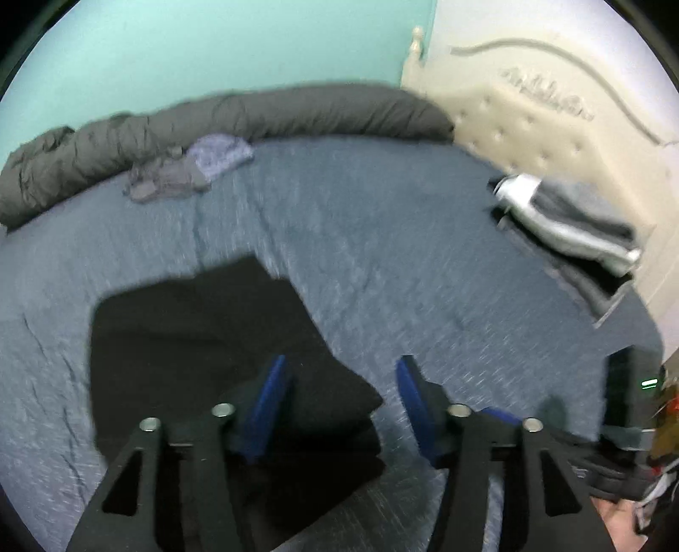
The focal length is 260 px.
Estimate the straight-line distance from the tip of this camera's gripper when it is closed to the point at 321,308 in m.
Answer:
0.16

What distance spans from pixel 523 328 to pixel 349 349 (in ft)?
0.83

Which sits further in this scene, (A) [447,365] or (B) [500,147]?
(B) [500,147]

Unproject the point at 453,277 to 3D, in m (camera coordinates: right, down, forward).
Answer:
(0.166, -0.018, 0.360)

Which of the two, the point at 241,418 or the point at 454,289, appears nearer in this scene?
the point at 241,418

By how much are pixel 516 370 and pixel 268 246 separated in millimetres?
362

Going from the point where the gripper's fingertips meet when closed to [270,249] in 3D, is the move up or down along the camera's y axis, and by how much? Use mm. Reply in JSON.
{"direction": "up", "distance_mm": 90}

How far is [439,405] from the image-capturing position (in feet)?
0.26

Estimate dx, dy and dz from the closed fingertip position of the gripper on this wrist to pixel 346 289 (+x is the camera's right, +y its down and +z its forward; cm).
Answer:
(0.8, -3.5, 18.5)

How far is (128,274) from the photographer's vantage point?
0.28 metres

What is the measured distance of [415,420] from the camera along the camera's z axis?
8.8 centimetres

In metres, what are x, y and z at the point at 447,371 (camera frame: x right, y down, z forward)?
(0.116, 0.088, 0.257)

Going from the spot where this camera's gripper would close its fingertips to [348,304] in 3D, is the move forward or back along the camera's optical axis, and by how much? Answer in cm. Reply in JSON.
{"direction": "forward", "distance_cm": 16.9}

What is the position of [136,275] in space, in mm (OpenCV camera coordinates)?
(-276, -20, 277)

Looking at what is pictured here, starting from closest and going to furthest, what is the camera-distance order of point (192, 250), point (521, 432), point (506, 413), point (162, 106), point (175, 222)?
point (521, 432)
point (506, 413)
point (192, 250)
point (175, 222)
point (162, 106)

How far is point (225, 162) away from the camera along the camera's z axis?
1.772 ft

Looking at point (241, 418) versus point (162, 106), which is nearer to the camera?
point (241, 418)

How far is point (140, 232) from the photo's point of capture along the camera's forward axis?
339 millimetres

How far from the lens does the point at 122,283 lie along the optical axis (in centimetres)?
26.3

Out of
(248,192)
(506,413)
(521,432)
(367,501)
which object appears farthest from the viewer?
(248,192)

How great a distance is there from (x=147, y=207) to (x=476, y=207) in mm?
729

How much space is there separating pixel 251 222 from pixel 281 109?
492 millimetres

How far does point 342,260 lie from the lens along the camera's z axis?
34.8 centimetres

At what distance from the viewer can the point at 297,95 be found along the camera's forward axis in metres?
0.65

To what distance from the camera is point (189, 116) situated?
0.54 m

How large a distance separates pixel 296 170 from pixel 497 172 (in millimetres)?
681

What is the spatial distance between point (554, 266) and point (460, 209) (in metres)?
0.24
